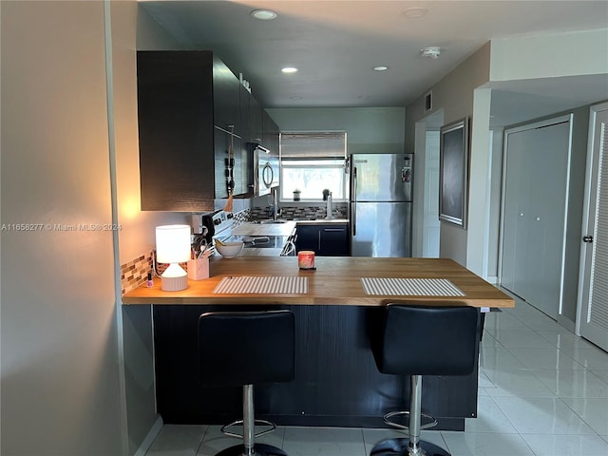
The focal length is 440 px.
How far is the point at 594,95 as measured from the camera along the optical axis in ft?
11.5

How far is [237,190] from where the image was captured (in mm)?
2818

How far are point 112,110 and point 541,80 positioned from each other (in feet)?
8.99

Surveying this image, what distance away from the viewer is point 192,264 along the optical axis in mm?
2412

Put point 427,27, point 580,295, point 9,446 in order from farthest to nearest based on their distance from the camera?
point 580,295 → point 427,27 → point 9,446

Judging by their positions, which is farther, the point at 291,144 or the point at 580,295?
the point at 291,144

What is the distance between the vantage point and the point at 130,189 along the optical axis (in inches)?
84.8

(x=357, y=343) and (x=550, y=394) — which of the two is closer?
(x=357, y=343)

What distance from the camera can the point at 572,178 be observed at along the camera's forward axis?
4.12m

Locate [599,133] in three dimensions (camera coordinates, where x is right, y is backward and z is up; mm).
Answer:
(2497, -3684, 798)

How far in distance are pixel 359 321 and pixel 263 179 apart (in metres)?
2.07

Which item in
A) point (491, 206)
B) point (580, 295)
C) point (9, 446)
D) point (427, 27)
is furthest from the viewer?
point (491, 206)

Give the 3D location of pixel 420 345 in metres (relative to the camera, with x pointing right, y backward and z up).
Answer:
(0.52, -1.95, -0.52)

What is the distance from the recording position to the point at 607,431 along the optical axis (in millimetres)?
2504

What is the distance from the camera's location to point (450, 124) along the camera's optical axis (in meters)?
3.81

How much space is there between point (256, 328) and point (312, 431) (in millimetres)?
1009

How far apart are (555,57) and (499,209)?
3.04 metres

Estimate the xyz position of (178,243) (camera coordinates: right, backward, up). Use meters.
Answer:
(-0.64, -2.22, -0.08)

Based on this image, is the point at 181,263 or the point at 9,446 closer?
the point at 9,446

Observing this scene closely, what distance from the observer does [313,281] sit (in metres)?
2.37

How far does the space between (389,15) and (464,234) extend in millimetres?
1818

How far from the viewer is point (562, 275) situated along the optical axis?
168 inches

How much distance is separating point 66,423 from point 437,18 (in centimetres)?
273
